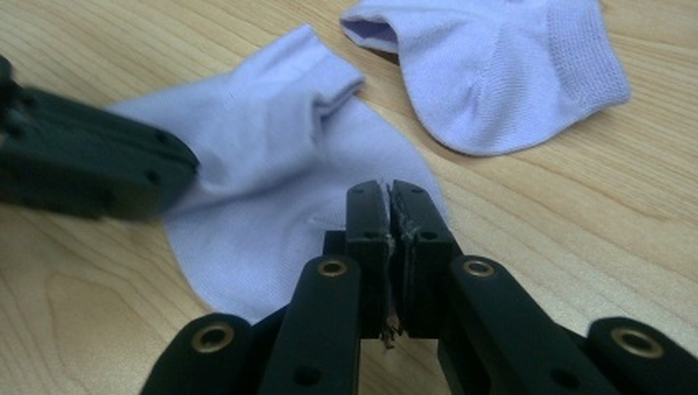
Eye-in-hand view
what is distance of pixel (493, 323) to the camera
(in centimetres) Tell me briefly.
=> From the lens, pixel (493, 323) is about 5.4 cm away.
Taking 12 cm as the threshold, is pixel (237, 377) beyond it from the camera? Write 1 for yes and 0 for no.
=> 0
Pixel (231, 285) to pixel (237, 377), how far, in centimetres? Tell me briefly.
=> The Euclidean distance from pixel (231, 285) to pixel (237, 377) measures 4.6 cm.
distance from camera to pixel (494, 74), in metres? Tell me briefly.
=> In this image, the depth of pixel (494, 74) is roughly 0.124 m.
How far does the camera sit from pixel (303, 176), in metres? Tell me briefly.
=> In this image, the depth of pixel (303, 176) is roughly 0.103 m.
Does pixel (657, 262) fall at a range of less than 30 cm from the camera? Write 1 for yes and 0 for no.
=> 1
